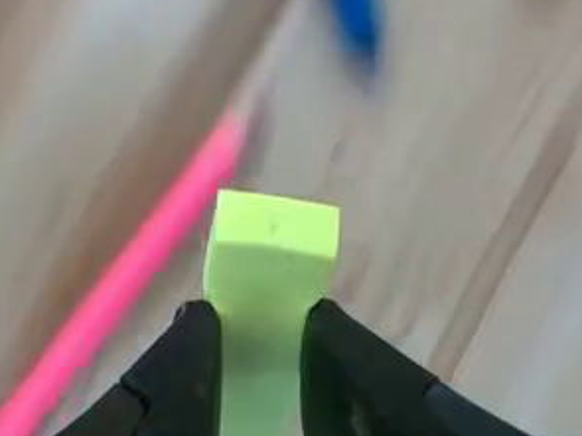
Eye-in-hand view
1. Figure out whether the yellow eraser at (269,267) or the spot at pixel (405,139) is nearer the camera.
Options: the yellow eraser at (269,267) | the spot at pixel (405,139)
the yellow eraser at (269,267)
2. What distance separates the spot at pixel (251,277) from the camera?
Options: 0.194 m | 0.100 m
0.100 m
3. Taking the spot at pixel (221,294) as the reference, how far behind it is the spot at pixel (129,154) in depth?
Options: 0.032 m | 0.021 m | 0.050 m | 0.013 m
0.050 m
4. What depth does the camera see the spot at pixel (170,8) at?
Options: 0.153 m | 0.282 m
0.153 m
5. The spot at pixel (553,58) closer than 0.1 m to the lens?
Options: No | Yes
No
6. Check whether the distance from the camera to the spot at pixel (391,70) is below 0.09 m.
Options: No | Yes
No
